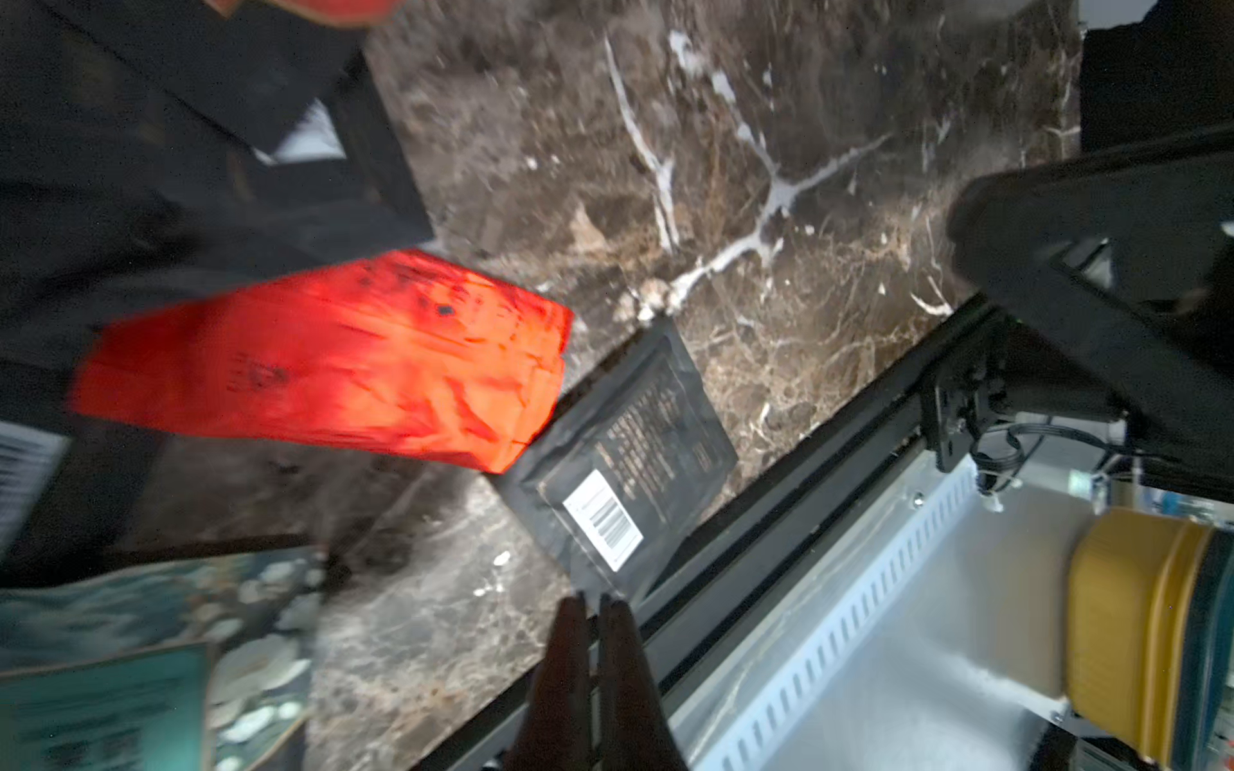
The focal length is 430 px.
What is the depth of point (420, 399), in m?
0.114
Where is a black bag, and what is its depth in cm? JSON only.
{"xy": [626, 460], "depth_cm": 16.1}
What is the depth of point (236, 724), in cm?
10.9
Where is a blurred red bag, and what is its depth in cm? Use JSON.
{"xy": [335, 360], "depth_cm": 10.2}
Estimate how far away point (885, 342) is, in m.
0.257
